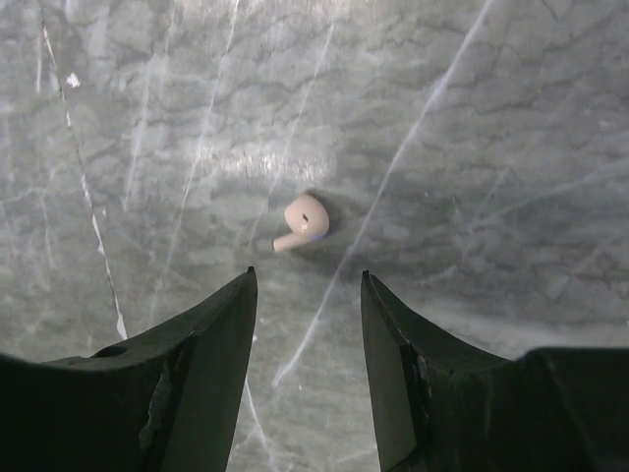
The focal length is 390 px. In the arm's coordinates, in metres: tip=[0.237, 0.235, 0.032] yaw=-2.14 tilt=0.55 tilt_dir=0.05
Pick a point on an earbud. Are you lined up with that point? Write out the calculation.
Earbud: at (307, 216)
Where the gripper would land: (324, 259)
Gap right in the image ≈ -0.003 m
Gap up in the image ≈ 0.023 m
Image right, in the arm's axes = (cos(yaw), sin(yaw)) = (cos(-2.14), sin(-2.14)) = (-0.539, -0.842)
Image up, in the arm's axes = (-sin(yaw), cos(yaw)) = (0.842, -0.539)
Move = gap right * image right + gap up * image up = -0.003 * (-0.539, -0.842) + 0.023 * (0.842, -0.539) = (0.021, -0.010) m
New position = tip + move = (0.237, 0.235) + (0.021, -0.010) = (0.258, 0.225) m
Distance to move = sqrt(0.021^2 + (-0.010)^2) = 0.023 m
Lined up (within 0.02 m)? 0.023 >= 0.02, so no
